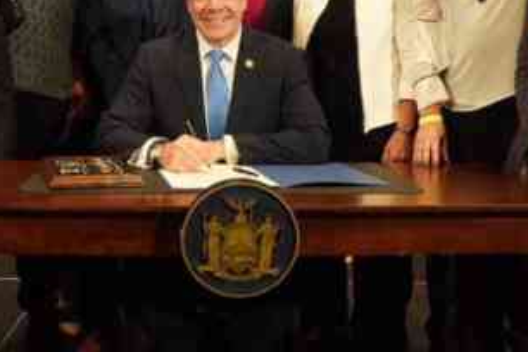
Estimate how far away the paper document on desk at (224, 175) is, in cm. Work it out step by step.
Opposite edges: (162, 179), (265, 175)
Real size ≈ 24.9 cm
Apparent size = √((265 - 162)² + (179 - 175)²) = 103 px
Focal length ≈ 940 px
Depth = focal length · real size / apparent size = 940 · 24.9 / 103 = 227.2 cm
